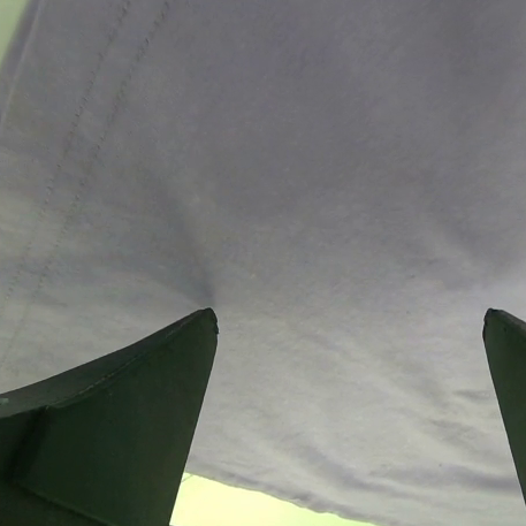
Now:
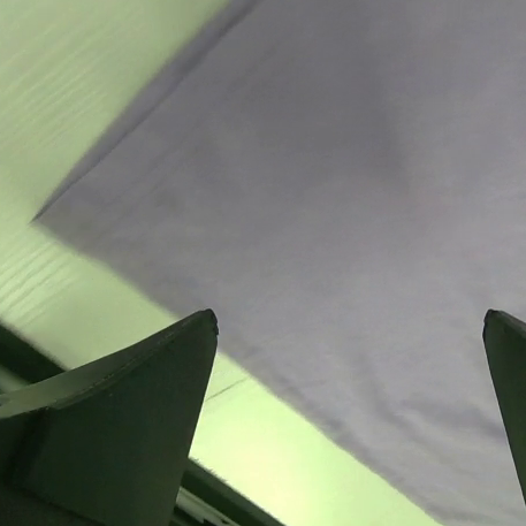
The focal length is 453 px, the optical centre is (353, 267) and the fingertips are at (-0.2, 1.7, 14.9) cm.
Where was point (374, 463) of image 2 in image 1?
[361, 516]
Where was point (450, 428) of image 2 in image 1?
[434, 485]
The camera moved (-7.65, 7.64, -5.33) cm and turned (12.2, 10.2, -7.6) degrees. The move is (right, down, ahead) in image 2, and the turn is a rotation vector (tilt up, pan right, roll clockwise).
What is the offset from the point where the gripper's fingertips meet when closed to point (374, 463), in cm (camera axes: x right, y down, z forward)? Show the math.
Match in image 1: (361, 516)
Lens distortion: small
Corrected for the turn = (361, 516) rotated by (-12.2, -10.2, 7.6) degrees = (228, 661)
Disparity in y = 661 - 463 = 198 px
Pixels from centre = 661 - 267 = 394 px
Depth = (focal length × move down - pixels from centre × move ahead) / disparity = (453 × 7.64 - 394 × (-5.33)) / 198 = (3460.92 - (-2100.02)) / 198 = 5560.94 / 198 = 28.1 cm
Right of the camera = (x - centre x) × depth / focal length = (374 - 353) × 28.1 / 453 = 1.3 cm
Down from the camera = (y - centre y) × depth / focal length = (463 - 267) × 28.1 / 453 = 12.2 cm
Offset = (right, down, depth) - fingertips = (1.3, 12.2, 28.1) - (-0.2, 1.7, 14.9) = (1.5, 10.5, 13.2) cm
Between the fingers? no
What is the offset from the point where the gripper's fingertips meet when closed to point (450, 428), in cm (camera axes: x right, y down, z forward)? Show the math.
Match in image 1: (434, 485)
Lens distortion: small
Corrected for the turn = (434, 485) rotated by (-12.2, -10.2, 7.6) degrees = (318, 621)
Disparity in y = 621 - 428 = 193 px
Pixels from centre = 621 - 267 = 354 px
Depth = (focal length × move down - pixels from centre × move ahead) / disparity = (453 × 7.64 - 354 × (-5.33)) / 193 = (3460.92 - (-1886.82)) / 193 = 5347.74 / 193 = 27.7 cm
Right of the camera = (x - centre x) × depth / focal length = (450 - 353) × 27.7 / 453 = 5.9 cm
Down from the camera = (y - centre y) × depth / focal length = (428 - 267) × 27.7 / 453 = 9.8 cm
Offset = (right, down, depth) - fingertips = (5.9, 9.8, 27.7) - (-0.2, 1.7, 14.9) = (6.1, 8.1, 12.8) cm
Between the fingers? no
